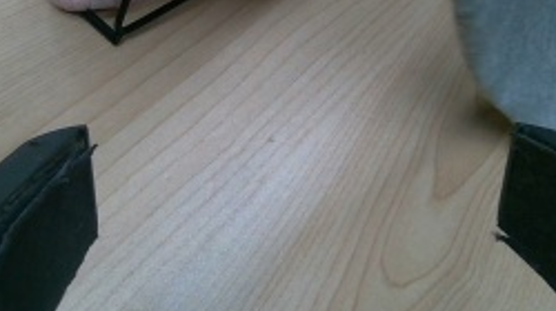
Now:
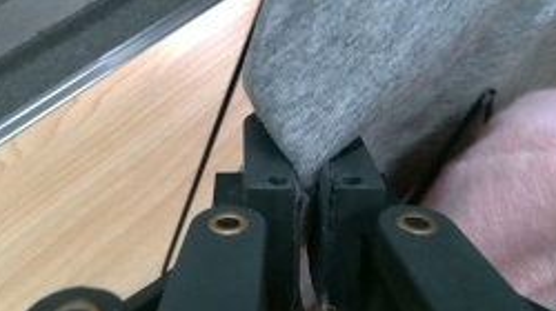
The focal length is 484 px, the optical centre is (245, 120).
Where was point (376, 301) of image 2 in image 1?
on the gripper
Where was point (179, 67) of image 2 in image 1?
out of view
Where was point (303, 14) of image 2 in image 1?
out of view
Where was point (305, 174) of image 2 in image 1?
moved
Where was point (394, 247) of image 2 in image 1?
on the gripper
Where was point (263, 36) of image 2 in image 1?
out of view
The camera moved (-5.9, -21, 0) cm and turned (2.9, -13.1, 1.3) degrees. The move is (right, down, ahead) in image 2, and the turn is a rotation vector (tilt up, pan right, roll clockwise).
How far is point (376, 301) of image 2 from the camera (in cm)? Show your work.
Same point in image 1: it moves with the camera, so can't triangulate
Estimated depth ≈ 7.6 cm
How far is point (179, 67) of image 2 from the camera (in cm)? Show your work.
Same point in image 1: out of view, so can't triangulate
Estimated depth ≈ 40.4 cm
